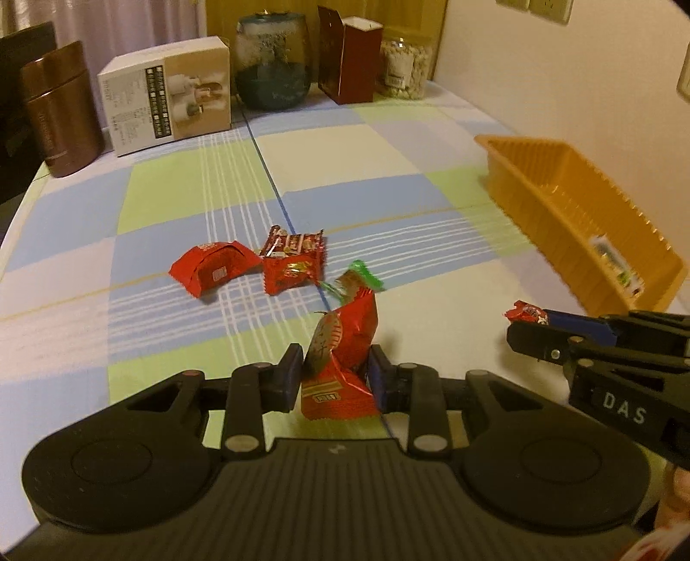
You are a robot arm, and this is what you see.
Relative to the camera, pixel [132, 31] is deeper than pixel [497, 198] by 18 inches.
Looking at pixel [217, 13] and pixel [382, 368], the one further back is pixel [217, 13].
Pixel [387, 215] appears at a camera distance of 13 inches.
